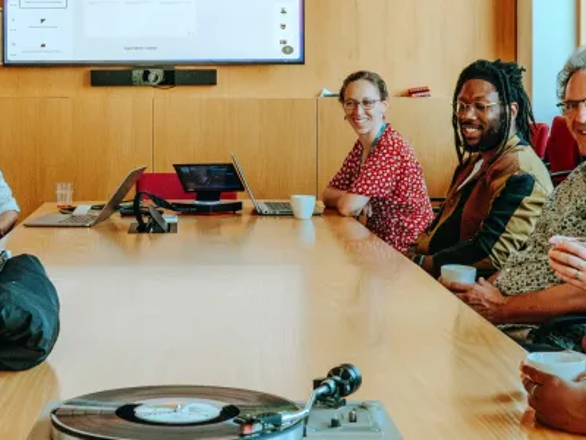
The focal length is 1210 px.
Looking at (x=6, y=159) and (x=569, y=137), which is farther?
(x=6, y=159)

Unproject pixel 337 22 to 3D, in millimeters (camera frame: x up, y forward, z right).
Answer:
(1191, 7367, 268)

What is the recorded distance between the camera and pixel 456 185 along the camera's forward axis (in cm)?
434

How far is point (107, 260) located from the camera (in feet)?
9.75

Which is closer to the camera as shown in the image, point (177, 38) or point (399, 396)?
point (399, 396)

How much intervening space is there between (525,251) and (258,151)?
13.6ft

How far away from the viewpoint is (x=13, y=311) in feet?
5.23

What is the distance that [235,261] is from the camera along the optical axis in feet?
9.70

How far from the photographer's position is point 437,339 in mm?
1879

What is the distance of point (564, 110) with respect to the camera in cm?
308

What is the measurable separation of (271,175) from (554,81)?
171cm

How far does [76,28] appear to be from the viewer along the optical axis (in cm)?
710

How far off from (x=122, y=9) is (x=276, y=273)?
4659 mm

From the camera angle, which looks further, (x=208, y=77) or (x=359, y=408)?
(x=208, y=77)

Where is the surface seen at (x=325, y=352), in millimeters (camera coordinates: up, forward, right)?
(-194, 1781, 48)

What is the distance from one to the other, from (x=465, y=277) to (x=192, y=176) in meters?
2.29

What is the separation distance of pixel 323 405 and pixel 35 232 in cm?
264

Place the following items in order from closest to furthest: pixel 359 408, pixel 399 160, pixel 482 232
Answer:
pixel 359 408, pixel 482 232, pixel 399 160

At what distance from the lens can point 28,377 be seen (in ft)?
5.23

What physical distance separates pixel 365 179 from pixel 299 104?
2.54 metres

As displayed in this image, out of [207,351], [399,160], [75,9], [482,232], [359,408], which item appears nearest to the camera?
[359,408]

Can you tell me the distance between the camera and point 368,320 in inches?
81.5

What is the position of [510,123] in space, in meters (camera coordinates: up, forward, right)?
(0.32, 4.05, 0.71)
